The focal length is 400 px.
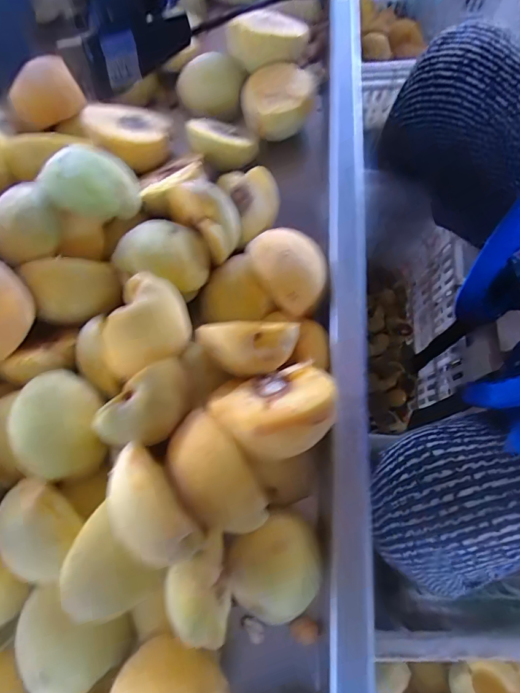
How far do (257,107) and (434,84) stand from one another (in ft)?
0.575

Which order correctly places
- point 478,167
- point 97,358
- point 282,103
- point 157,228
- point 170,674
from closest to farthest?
point 170,674, point 97,358, point 157,228, point 282,103, point 478,167

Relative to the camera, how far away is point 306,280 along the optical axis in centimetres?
26.8

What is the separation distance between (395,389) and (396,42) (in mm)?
627

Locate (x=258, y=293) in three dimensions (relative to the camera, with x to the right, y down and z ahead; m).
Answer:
(-0.001, -0.040, 0.301)

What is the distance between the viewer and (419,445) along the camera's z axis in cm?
28.3

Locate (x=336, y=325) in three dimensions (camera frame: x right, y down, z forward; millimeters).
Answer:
(53, -14, 274)

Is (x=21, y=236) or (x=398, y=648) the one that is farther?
(x=398, y=648)

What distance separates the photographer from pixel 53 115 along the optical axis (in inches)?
13.81

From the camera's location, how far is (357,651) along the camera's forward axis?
23.2cm

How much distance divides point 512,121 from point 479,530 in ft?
1.168

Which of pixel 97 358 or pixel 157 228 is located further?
pixel 157 228

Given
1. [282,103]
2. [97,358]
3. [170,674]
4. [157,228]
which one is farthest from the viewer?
[282,103]

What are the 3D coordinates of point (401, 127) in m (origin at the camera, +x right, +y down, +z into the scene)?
(0.160, -0.248, 0.450)

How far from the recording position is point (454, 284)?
1.776 ft

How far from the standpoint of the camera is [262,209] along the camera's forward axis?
12.47 inches

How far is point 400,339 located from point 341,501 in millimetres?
483

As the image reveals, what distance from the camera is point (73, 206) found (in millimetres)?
271

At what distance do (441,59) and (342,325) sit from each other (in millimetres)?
295

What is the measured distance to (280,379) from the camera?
0.814ft

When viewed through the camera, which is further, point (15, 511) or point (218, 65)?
point (218, 65)

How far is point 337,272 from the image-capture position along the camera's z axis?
287 millimetres

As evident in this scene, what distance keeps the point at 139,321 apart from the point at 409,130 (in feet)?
1.261
